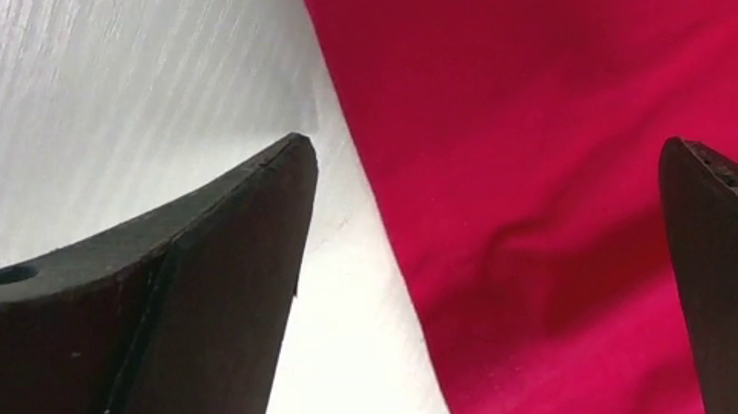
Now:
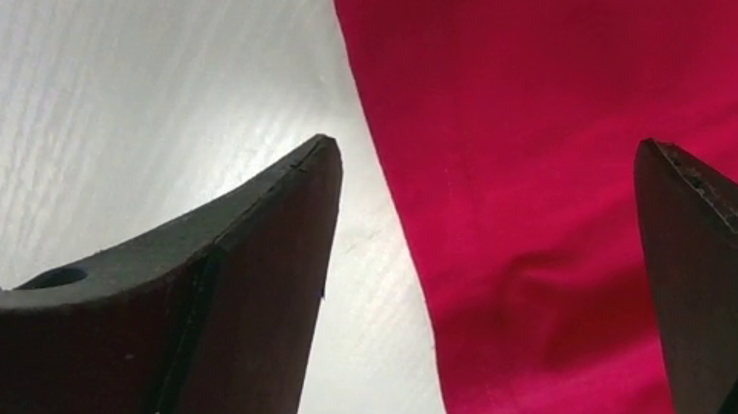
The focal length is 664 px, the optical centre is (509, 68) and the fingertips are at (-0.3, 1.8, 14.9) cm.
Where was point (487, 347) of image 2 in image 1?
[480, 325]
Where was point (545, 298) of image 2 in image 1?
[532, 266]
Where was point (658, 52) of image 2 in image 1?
out of view
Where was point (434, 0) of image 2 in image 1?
out of view
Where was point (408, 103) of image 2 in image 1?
[372, 56]
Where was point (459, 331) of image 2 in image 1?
[449, 316]
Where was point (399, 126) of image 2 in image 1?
[364, 83]
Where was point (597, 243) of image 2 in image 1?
[575, 200]
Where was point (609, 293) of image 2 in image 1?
[596, 255]
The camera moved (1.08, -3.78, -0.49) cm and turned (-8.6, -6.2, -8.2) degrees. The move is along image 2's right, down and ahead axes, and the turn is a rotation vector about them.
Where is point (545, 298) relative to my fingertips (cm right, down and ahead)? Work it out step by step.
Match in image 1: (532, 266)
Lens distortion: small
Without the rotation = (532, 266) rotated by (8.6, 6.2, 8.2) degrees = (582, 169)
Shift in y = 169 − 298 = -129 px
Pixels from centre = 169 − 68 = 101 px
Depth = (focal length × move down − pixels from centre × move ahead) ÷ shift = (664 × (-3.78) − 101 × (-0.49)) ÷ (-129) = (-2509.92 − (-49.49)) ÷ (-129) = -2460.43 ÷ (-129) = 19.1 cm
Right of the camera = (x − centre x) × depth ÷ focal length = (545 − 509) × 19.1 ÷ 664 = 1.0 cm
Down from the camera = (y − centre y) × depth ÷ focal length = (298 − 68) × 19.1 ÷ 664 = 6.6 cm
Offset = (right, down, depth) − fingertips = (1.0, 6.6, 19.1) − (-0.3, 1.8, 14.9) = (1.3, 4.8, 4.2) cm
Between the fingers? no
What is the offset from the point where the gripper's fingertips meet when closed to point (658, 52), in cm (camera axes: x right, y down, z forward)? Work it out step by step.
Match in image 1: out of view, so can't triangulate
Depth by eye ≈ 15.8 cm
Right of the camera = (x − centre x) × depth ÷ focal length = (658 − 509) × 15.8 ÷ 664 = 3.5 cm
Down from the camera = (y − centre y) × depth ÷ focal length = (52 − 68) × 15.8 ÷ 664 = -0.4 cm
Offset = (right, down, depth) − fingertips = (3.5, -0.4, 15.8) − (-0.3, 1.8, 14.9) = (3.8, -2.2, 0.9) cm
Between the fingers? no
